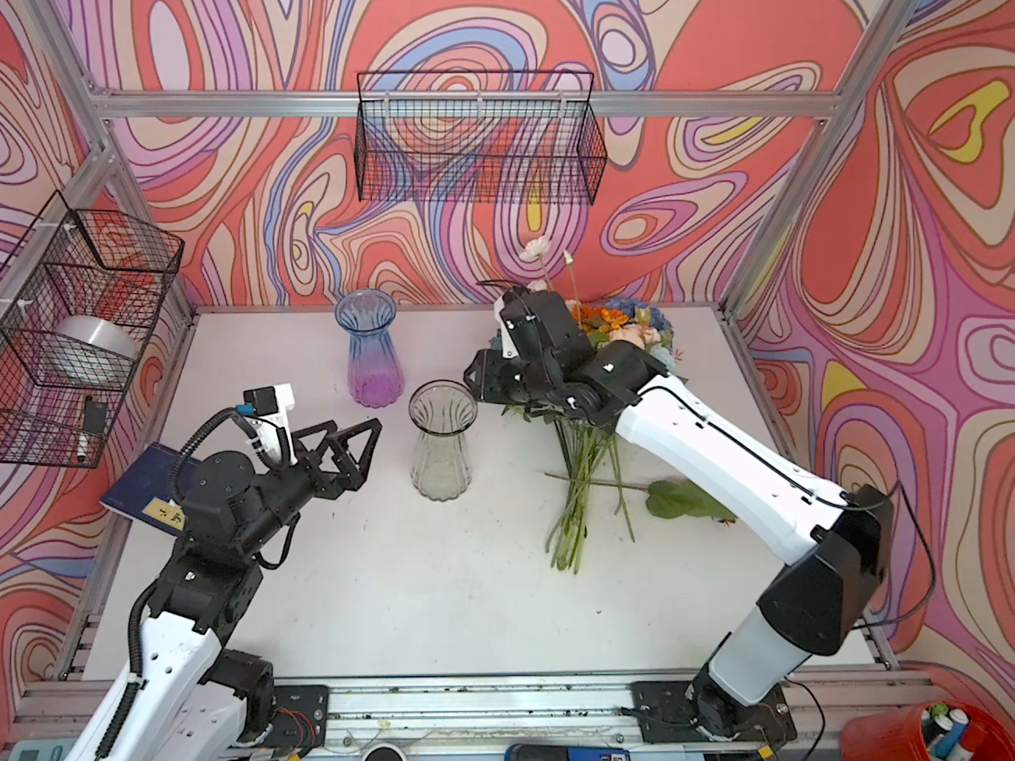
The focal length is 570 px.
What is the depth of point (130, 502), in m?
0.922
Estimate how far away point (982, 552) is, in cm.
70.0
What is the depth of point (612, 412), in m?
0.539
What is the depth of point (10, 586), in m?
0.749
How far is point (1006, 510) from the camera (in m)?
0.669
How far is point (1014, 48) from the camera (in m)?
0.675
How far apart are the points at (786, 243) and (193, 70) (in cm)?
110.9
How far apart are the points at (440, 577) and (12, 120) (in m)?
0.878
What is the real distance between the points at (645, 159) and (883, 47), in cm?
35.6
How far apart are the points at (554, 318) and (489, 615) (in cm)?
49.1
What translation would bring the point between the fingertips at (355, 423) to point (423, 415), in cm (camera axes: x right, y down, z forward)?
8.3, 0.2, 12.3
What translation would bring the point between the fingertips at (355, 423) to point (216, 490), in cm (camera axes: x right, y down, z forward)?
-10.4, 4.2, -18.7
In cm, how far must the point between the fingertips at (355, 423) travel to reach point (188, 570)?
25.1
